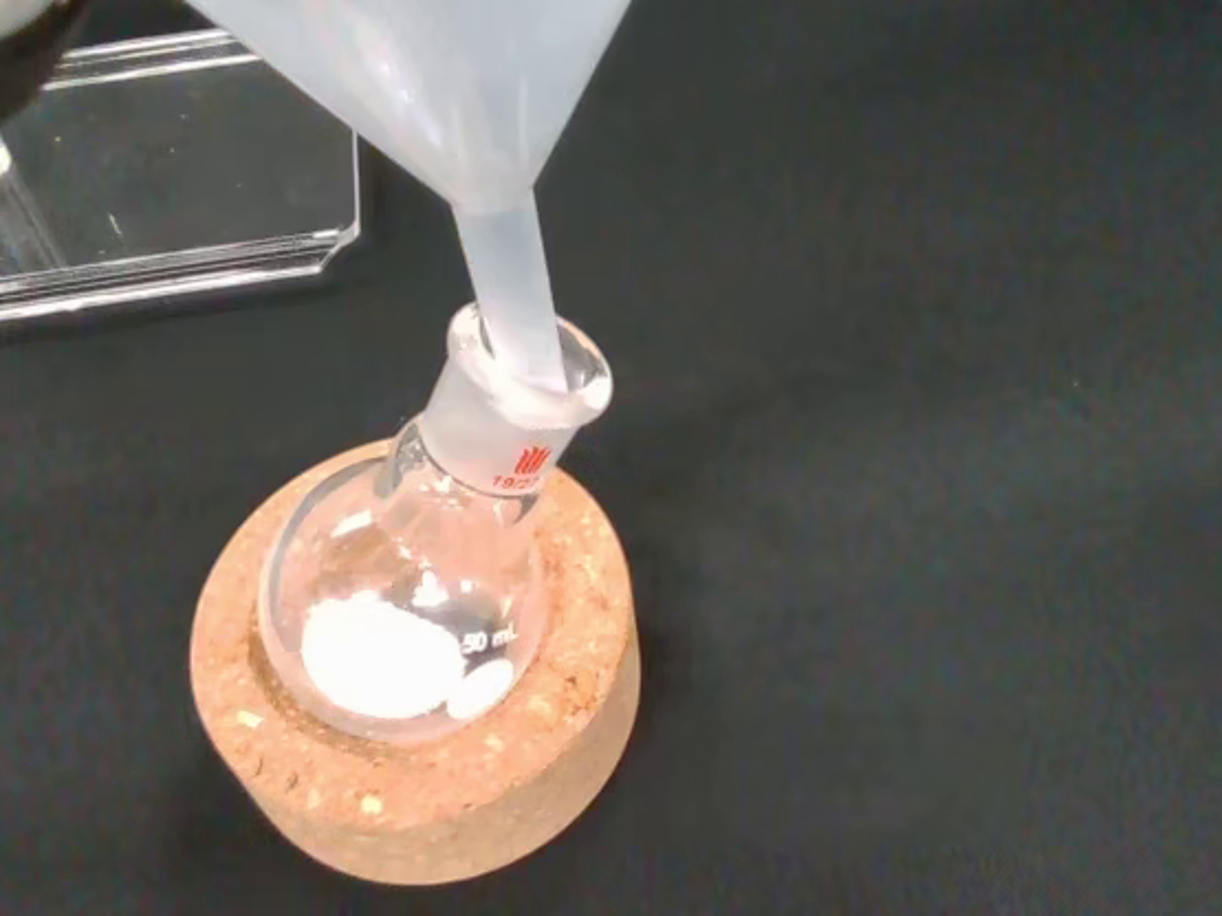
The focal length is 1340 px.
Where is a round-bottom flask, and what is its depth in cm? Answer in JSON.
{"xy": [401, 606], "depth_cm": 22.0}
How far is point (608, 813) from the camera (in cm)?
24.3
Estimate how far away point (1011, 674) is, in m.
0.25
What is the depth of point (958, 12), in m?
0.38
